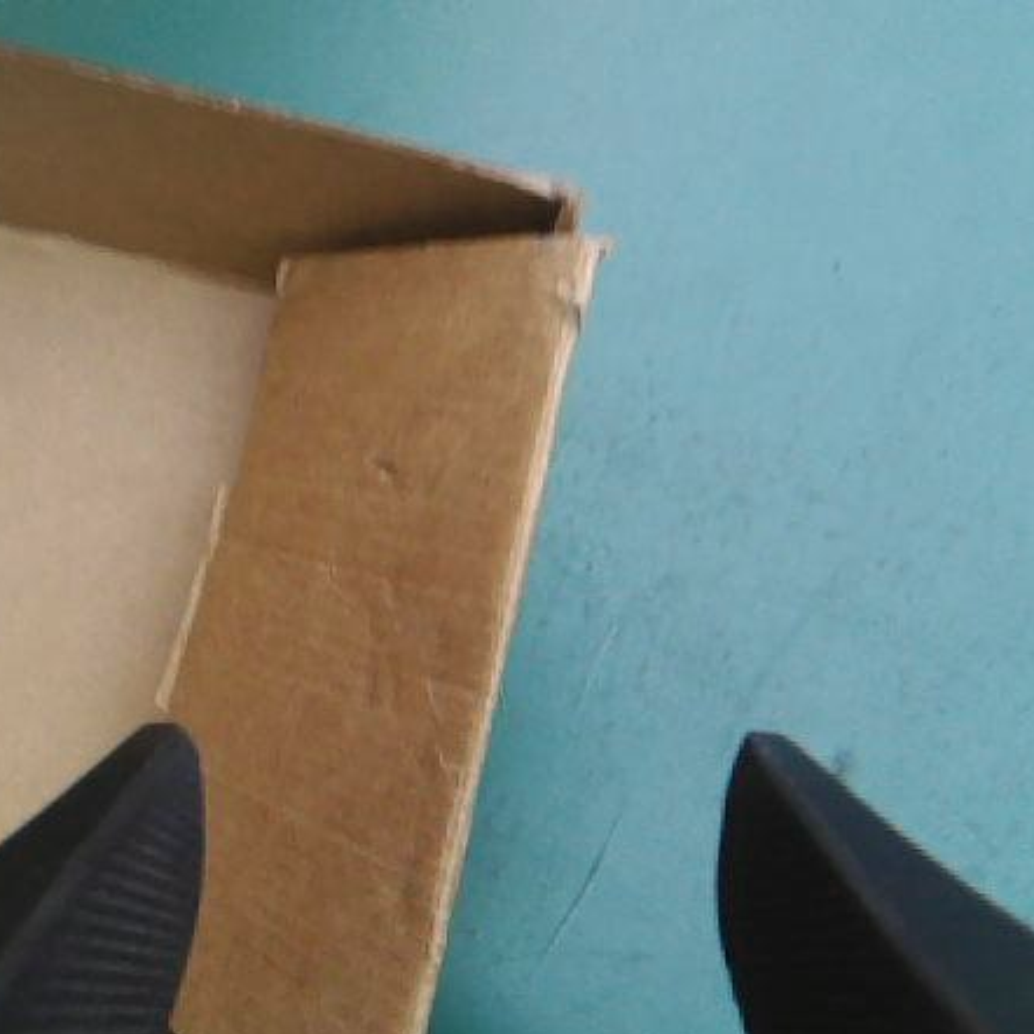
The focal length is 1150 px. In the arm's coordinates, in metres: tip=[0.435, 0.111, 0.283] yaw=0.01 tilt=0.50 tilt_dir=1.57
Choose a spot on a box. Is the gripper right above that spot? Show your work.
Box: pixel (134, 398)
Going straight down, the gripper lands at: (453, 756)
Gap right in the picture ≈ -0.087 m
Gap up in the picture ≈ 0.086 m
Picture right, in the arm's axes = (cos(yaw), sin(yaw)) = (cos(0.01), sin(0.01)) = (1.000, 0.010)
Picture up, in the arm's axes = (-sin(yaw), cos(yaw)) = (-0.010, 1.000)
Move = gap right × picture right + gap up × picture up = -0.087 × (1.000, 0.010) + 0.086 × (-0.010, 1.000) = (-0.088, 0.085) m
Target = tip + move = (0.435, 0.111) + (-0.088, 0.085) = (0.347, 0.196) m
Length of the move = √((-0.088)² + 0.085²) = 0.122 m
Lined up (within 0.02 m)? 0.122 ≥ 0.02, so no
